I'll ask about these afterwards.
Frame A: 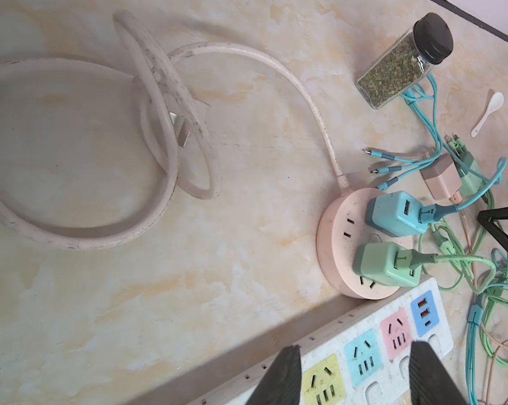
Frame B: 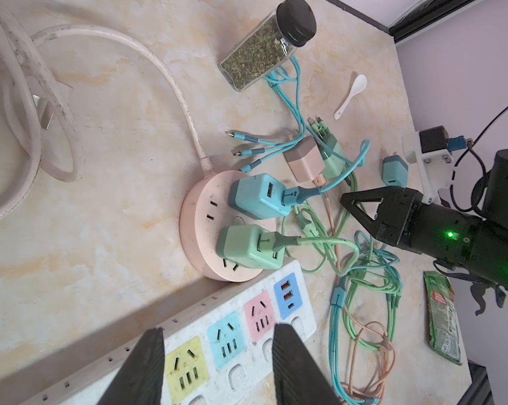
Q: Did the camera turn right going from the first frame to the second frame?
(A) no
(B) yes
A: B
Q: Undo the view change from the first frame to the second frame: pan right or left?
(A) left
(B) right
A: A
